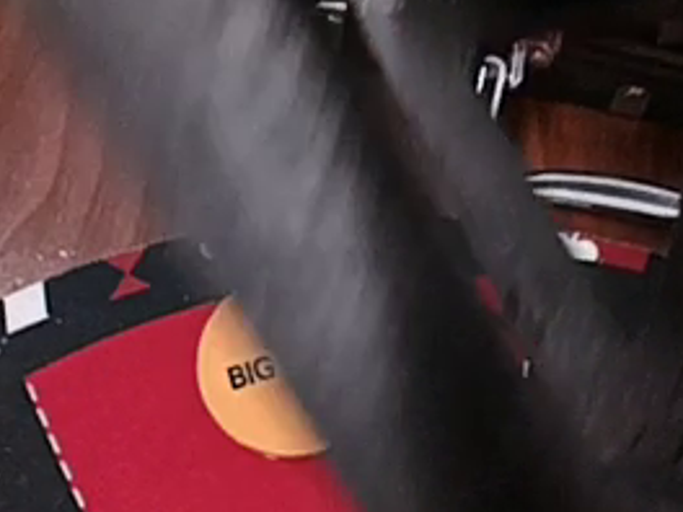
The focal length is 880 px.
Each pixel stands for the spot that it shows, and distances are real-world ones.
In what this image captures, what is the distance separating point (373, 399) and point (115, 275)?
0.674 ft

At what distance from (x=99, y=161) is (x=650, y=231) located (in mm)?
164

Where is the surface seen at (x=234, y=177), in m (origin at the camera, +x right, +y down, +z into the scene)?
(-0.005, -0.003, 0.038)

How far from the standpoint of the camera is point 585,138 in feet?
0.87

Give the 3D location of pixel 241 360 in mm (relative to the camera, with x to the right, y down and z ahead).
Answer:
(-26, 26, 222)

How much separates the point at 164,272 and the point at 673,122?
164 millimetres

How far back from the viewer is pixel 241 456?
21.4cm

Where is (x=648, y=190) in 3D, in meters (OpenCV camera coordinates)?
(0.090, -0.020, 0.248)

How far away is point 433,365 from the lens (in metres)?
0.04

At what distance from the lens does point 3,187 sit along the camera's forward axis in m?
0.25

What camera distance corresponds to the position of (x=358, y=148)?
38 millimetres

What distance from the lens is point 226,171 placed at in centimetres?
3.8

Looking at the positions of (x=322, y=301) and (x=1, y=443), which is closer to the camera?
(x=322, y=301)

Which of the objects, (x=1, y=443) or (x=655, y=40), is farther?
(x=655, y=40)

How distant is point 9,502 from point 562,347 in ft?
0.51

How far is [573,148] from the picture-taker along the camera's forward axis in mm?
263

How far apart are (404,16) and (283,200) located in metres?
0.09

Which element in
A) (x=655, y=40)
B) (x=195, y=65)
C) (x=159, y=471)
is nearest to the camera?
(x=195, y=65)

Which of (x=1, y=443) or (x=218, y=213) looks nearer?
(x=218, y=213)

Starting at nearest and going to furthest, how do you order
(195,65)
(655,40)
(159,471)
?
(195,65) < (159,471) < (655,40)

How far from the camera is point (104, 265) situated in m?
0.24

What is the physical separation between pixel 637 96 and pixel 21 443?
0.20 m

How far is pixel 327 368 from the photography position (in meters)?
0.04
